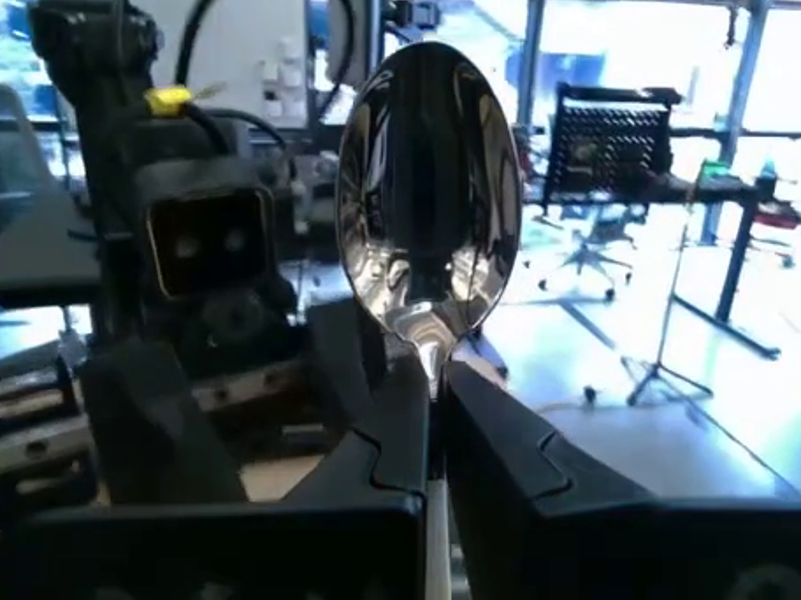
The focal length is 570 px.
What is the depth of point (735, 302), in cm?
318.9
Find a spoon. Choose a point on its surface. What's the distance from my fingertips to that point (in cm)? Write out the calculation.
Where the fingertips would meet: at (448, 381), depth ≈ 10.9 cm
Spoon: at (429, 178), depth ≈ 11.8 cm
Ahead = object depth - fingertip depth = 11.8 - 10.9 = 0.9 cm
Right of the fingertips ≈ -0.3 cm
Down from the fingertips ≈ -4.0 cm
Total distance = sqrt(ahead^2 + right^2 + down^2) = sqrt(0.9^2 + (-0.3)^2 + (-4.0)^2) = 4.1 cm
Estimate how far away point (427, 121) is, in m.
0.12
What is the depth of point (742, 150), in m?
3.88
